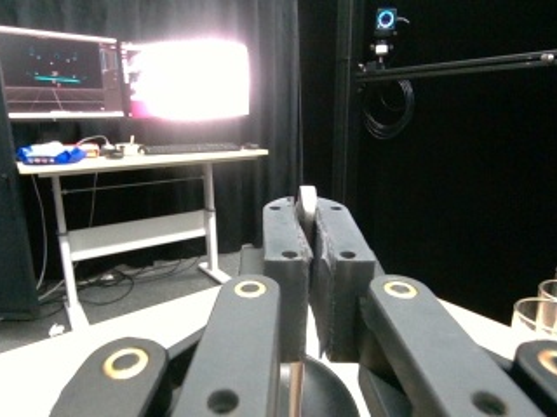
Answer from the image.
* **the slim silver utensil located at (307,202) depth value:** 10.8 cm
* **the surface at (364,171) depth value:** 168.6 cm
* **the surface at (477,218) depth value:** 129.8 cm
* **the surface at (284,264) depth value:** 8.0 cm
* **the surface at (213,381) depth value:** 4.9 cm
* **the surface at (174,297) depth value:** 185.5 cm
